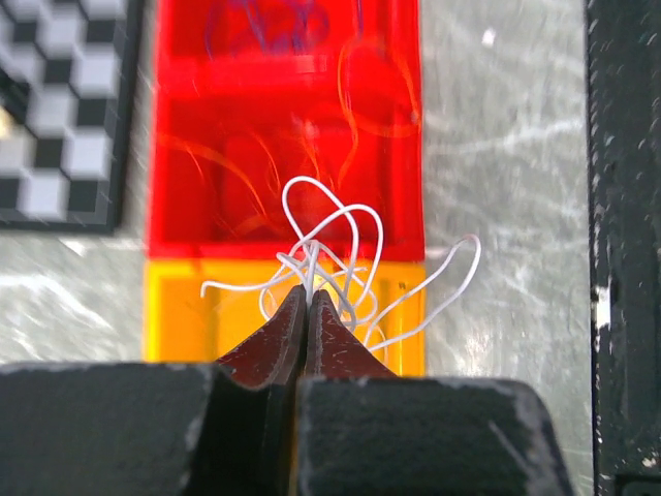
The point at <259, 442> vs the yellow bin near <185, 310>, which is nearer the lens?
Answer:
The point at <259, 442>
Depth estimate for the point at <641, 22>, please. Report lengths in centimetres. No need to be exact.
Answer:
About 31 cm
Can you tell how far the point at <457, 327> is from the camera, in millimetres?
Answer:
About 306 mm
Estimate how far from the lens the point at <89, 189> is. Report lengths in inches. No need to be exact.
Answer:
About 13 in
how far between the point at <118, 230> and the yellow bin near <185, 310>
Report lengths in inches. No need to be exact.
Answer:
About 4 in
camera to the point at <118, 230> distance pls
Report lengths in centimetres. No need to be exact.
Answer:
About 34 cm
